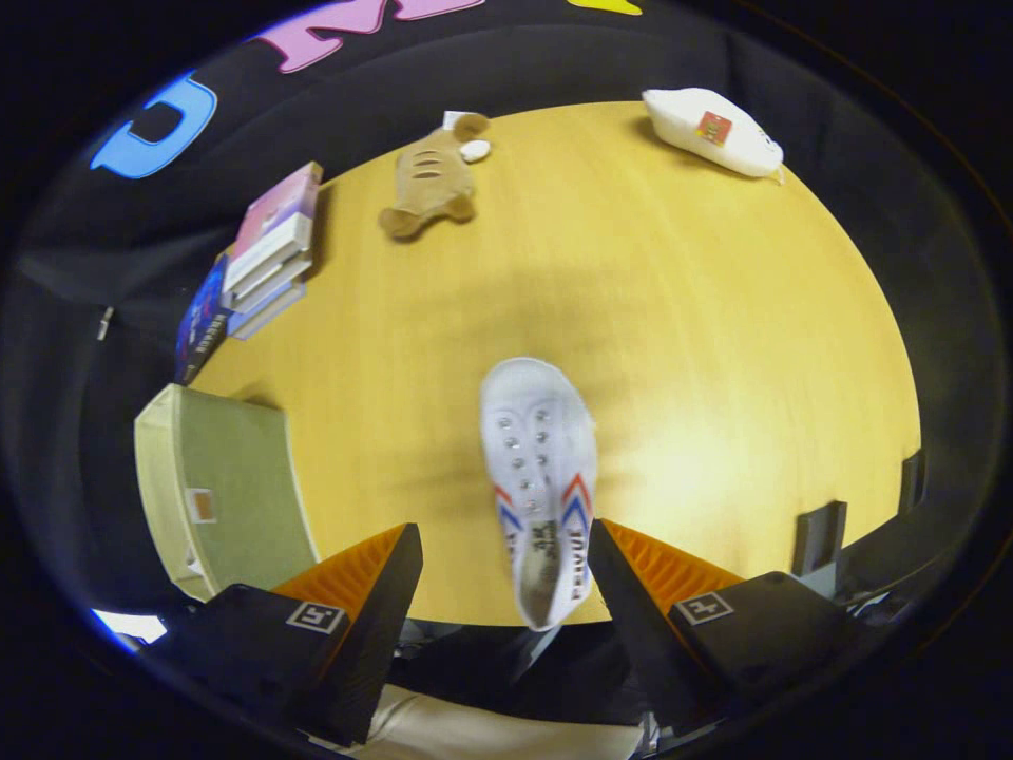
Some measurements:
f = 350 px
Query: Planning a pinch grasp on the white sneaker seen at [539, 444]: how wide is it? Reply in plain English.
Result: Probably around 2.9 in.
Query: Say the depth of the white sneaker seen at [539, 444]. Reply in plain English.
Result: Its depth is about 9.7 in.
